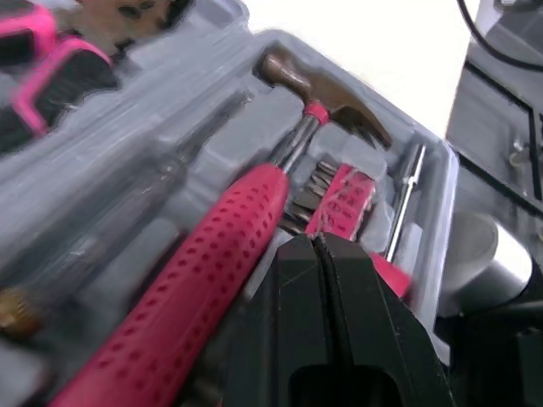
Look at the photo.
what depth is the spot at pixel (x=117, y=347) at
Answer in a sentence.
It's 0.090 m away.
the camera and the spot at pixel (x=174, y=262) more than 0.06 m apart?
yes
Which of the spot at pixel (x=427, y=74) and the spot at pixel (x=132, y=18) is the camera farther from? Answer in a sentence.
The spot at pixel (x=427, y=74) is further.
